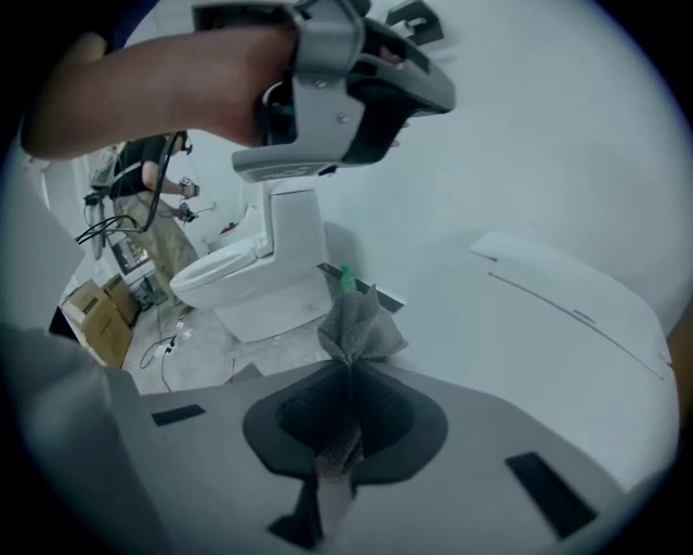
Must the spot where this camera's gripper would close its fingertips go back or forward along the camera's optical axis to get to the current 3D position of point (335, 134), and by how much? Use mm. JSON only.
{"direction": "back", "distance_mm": 41}

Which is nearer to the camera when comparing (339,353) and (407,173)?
(339,353)

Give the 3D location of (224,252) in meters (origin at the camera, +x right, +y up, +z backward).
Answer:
(-0.596, 0.123, -0.672)

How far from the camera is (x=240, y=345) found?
77.0cm

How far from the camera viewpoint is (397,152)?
45.6 centimetres

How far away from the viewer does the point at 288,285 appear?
0.73 meters

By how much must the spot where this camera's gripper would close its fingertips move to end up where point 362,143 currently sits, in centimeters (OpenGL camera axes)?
(1.7, 16.0, -0.3)

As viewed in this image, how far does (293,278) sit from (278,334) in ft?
1.13

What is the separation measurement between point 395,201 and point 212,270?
0.73 meters

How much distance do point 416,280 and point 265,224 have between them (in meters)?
0.62

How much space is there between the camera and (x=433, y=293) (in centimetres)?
17.2

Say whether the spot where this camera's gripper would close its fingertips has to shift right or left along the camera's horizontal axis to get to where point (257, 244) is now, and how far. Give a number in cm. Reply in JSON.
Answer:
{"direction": "left", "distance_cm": 38.9}

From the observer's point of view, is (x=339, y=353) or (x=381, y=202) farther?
(x=381, y=202)

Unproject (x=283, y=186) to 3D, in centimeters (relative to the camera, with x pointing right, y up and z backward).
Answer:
(-24.1, 33.2, -53.3)

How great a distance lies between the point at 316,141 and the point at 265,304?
78.0 cm

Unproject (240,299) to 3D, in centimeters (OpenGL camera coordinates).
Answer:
(-47.5, -9.7, -64.2)

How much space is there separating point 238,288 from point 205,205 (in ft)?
6.00

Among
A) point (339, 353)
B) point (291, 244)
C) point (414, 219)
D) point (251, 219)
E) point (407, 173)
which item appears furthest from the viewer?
point (251, 219)

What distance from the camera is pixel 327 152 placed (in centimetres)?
6.8

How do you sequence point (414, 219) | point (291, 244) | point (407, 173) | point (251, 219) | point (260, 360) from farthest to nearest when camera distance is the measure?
point (251, 219)
point (260, 360)
point (291, 244)
point (414, 219)
point (407, 173)

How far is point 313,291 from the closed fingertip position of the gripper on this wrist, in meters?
0.73

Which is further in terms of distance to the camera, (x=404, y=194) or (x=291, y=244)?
(x=291, y=244)

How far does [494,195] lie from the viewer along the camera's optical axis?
304 mm

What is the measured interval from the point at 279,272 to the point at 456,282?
622 mm

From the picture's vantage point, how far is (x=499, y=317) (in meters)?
0.13

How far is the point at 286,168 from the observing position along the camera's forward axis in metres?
0.07

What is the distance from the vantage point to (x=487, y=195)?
31.7cm
